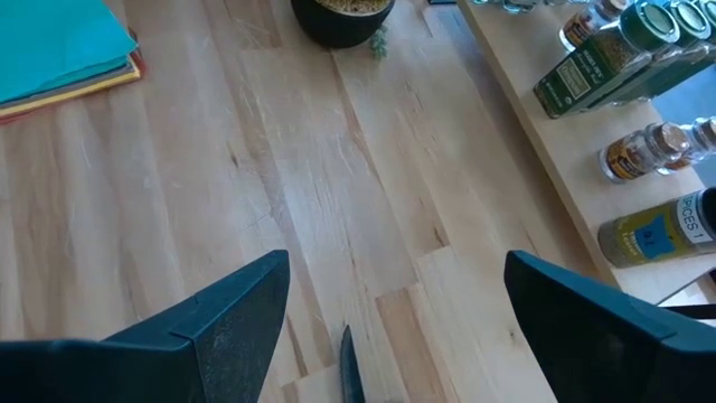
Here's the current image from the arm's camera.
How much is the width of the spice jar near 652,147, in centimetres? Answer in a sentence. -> The true width of the spice jar near 652,147 is 4.0 cm.
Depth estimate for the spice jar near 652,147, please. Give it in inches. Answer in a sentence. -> In this image, the depth of the spice jar near 652,147 is roughly 12.6 in.
